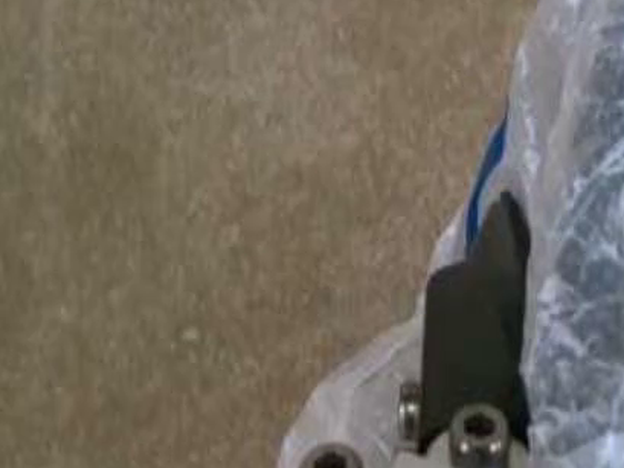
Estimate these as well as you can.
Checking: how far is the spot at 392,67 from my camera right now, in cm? 45.2 centimetres.
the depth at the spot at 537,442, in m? 0.094 metres.
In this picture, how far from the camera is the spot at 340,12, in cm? 47.1 centimetres.
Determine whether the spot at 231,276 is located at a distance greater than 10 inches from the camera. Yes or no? Yes.
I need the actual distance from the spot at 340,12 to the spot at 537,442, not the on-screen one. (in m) 0.397 metres.
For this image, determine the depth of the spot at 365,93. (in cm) 44.4 centimetres.
